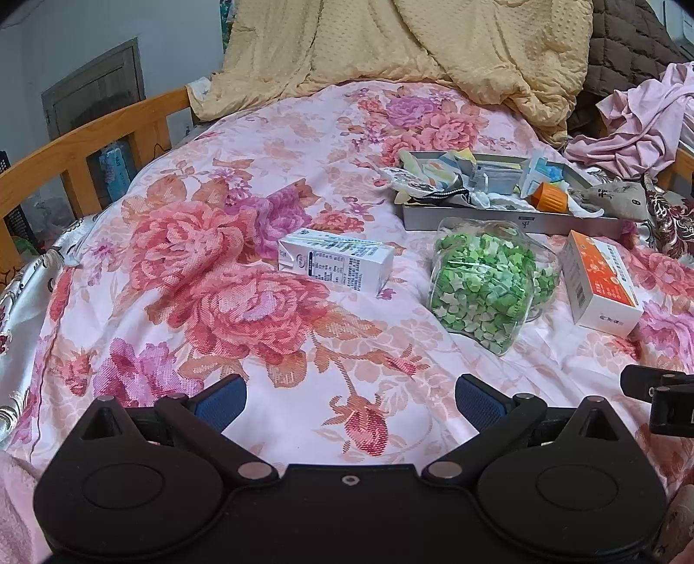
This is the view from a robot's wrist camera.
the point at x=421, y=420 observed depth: 19.0 centimeters
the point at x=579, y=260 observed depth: 30.3 centimeters
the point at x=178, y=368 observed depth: 21.2 centimeters
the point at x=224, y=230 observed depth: 30.7 centimeters
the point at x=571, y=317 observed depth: 28.9 centimeters
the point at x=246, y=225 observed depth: 33.2 centimeters
